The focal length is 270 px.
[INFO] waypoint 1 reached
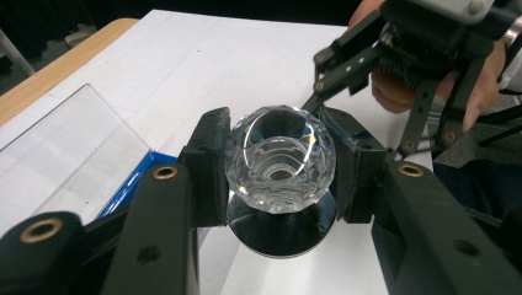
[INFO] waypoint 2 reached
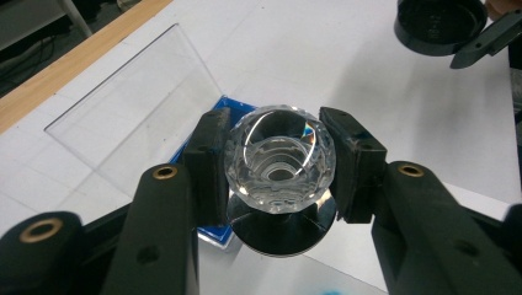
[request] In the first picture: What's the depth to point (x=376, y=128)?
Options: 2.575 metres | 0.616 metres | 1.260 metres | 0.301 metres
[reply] 0.301 metres
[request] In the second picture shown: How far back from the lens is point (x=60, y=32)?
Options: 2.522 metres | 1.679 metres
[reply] 1.679 metres
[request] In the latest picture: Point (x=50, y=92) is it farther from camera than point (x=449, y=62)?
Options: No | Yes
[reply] Yes
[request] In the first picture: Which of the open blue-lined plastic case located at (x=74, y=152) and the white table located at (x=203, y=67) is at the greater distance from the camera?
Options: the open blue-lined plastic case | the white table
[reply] the white table
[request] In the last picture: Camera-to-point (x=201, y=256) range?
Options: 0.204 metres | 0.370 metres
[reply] 0.204 metres
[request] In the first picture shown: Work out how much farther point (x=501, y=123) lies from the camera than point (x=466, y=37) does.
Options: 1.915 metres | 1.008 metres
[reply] 1.008 metres
